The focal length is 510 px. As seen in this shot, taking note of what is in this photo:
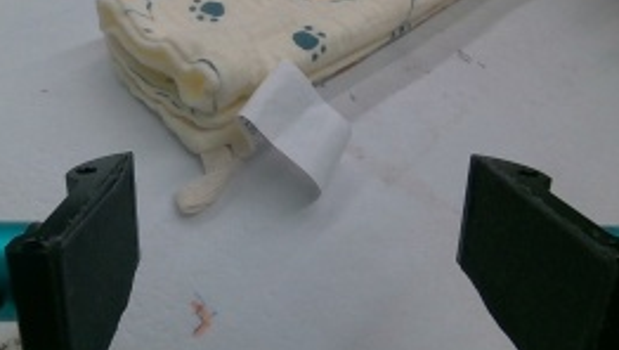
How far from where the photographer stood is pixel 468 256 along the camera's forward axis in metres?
0.108

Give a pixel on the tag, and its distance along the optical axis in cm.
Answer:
[294, 126], 17.9 cm

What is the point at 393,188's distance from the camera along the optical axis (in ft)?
0.673

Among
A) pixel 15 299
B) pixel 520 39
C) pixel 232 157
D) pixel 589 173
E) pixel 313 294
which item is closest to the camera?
pixel 15 299

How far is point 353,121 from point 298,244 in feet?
0.223

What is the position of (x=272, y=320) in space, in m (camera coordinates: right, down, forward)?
(-0.012, 0.045, 0.160)

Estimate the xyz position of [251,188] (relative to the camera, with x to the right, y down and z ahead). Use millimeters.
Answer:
(-22, 5, 189)

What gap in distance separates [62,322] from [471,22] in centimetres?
27.6

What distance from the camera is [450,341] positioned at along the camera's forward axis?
0.562 feet

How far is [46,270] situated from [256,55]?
5.22 inches

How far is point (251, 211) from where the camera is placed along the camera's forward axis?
0.599 ft

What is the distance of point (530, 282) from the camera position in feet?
0.286

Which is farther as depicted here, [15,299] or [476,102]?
[476,102]

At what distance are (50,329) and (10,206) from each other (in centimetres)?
11.4

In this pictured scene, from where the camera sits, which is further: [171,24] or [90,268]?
[171,24]

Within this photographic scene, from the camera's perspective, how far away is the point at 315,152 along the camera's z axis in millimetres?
181

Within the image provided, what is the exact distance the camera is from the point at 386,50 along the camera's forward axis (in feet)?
0.849

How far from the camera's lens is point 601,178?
9.31 inches
